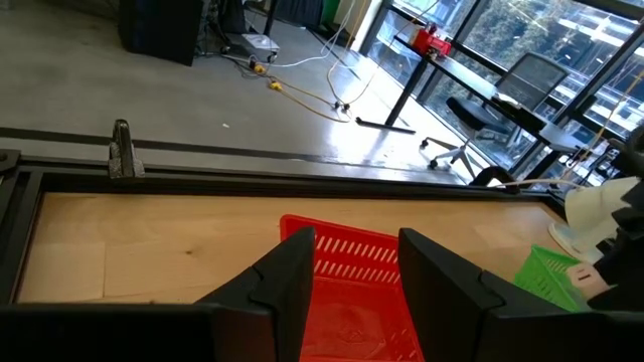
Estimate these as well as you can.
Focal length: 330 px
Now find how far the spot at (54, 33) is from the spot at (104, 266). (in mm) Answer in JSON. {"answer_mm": 2688}
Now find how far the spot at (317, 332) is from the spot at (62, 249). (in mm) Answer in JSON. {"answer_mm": 193}
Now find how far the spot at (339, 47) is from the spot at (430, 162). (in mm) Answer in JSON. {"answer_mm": 2839}
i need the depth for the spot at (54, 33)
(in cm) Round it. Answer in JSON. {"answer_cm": 211}
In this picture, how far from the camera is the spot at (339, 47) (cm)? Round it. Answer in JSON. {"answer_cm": 494}
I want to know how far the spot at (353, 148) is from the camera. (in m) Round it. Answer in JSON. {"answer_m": 2.56}
